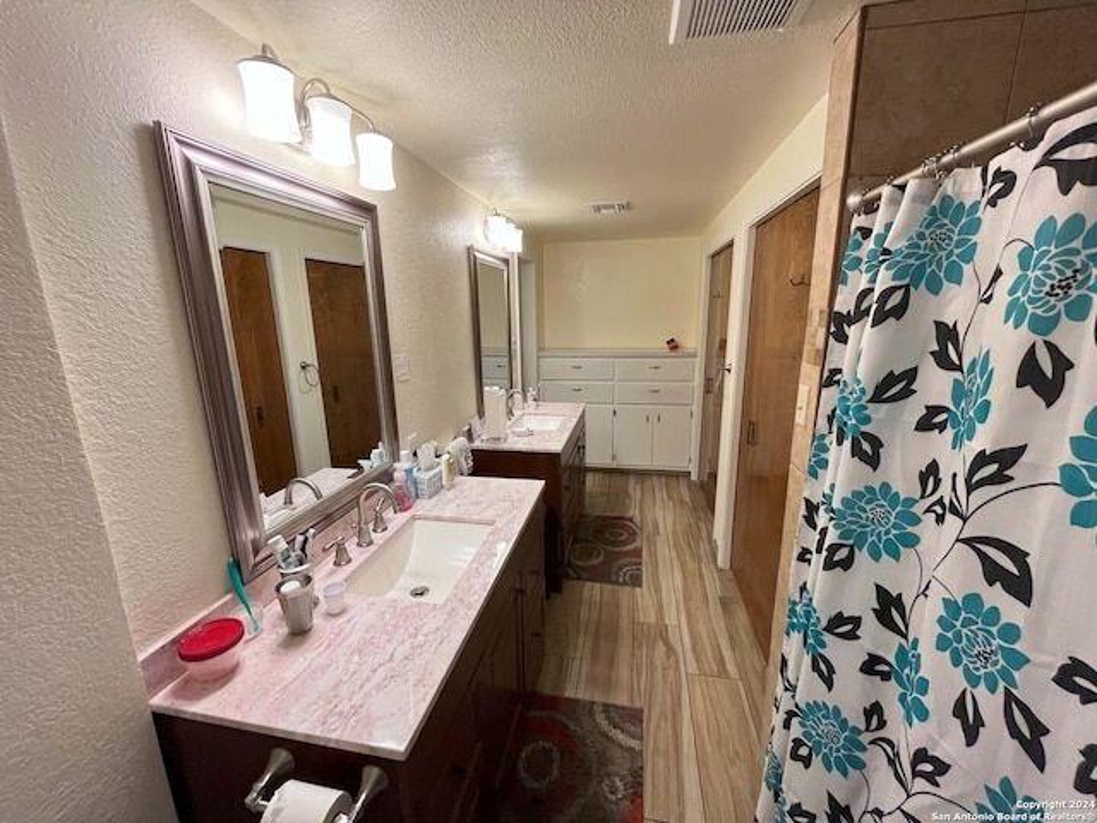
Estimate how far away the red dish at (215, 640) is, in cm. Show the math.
Opposite edges: (177, 654), (243, 623)
Real size ≈ 14.9 cm
Size in the image = √((243 − 177)² + (654 − 623)²) = 73 px
Focal length ≈ 430 px
Depth = focal length × real size / size in the image = 430 × 14.9 / 73 = 87.8 cm
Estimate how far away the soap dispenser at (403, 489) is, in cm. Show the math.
Opposite edges: (401, 462), (404, 511)
Real size ≈ 19.0 cm
Size in the image = √((404 − 401)² + (511 − 462)²) = 49 px
Depth = focal length × real size / size in the image = 430 × 19.0 / 49 = 166.7 cm
